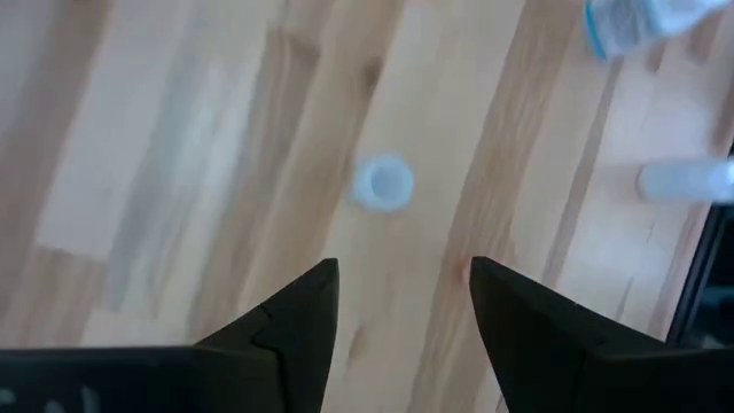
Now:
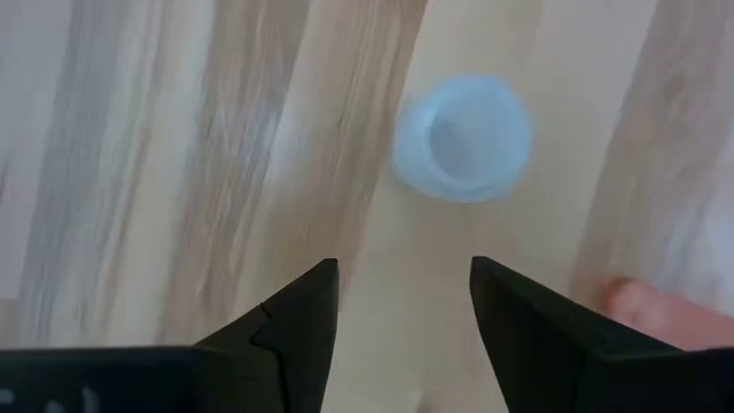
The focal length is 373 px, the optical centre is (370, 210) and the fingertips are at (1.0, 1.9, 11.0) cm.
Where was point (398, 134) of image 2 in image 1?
[354, 177]
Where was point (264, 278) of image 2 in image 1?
[271, 255]
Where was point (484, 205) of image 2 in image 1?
[396, 213]
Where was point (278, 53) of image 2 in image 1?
[287, 123]
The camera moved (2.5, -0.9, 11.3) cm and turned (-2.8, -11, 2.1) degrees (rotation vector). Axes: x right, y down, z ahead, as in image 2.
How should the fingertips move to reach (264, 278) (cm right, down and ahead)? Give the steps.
In image 1: (271, 255)
Lens distortion: small
With the camera's turn undone = (271, 255) rotated by (2.8, 11, -2.1) degrees = (346, 238)
Disparity in x = 346 - 264 = 82 px
Pixels from centre = 346 - 370 = -24 px
Depth = (focal length * move right - pixels from centre * move ahead) / disparity = (373 * 2.5 - (-24) * 11.3) / 82 = (932.5 - (-271.2)) / 82 = 1203.7 / 82 = 14.7 cm
Right of the camera = (x - centre x) * depth / focal length = (264 - 370) * 14.7 / 373 = -4.2 cm
Down from the camera = (y - centre y) * depth / focal length = (278 - 210) * 14.7 / 373 = 2.7 cm
Offset = (right, down, depth) - fingertips = (-4.2, 2.7, 14.7) - (1.0, 1.9, 11.0) = (-5.2, 0.8, 3.7) cm
Between the fingers? no
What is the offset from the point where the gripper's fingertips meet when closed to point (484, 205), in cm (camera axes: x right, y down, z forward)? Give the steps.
In image 1: (396, 213)
Lens distortion: small
With the camera's turn undone = (396, 213) rotated by (2.8, 11, -2.1) degrees = (470, 192)
Disparity in x = 470 - 484 = -14 px
Pixels from centre = 470 - 370 = 100 px
Depth = (focal length * move right - pixels from centre * move ahead) / disparity = (373 * 2.5 - 100 * 11.3) / (-14) = (932.5 - 1130) / (-14) = -197.5 / (-14) = 14.1 cm
Right of the camera = (x - centre x) * depth / focal length = (484 - 370) * 14.1 / 373 = 4.3 cm
Down from the camera = (y - centre y) * depth / focal length = (205 - 210) * 14.1 / 373 = -0.2 cm
Offset = (right, down, depth) - fingertips = (4.3, -0.2, 14.1) - (1.0, 1.9, 11.0) = (3.3, -2.1, 3.1) cm
Between the fingers? no
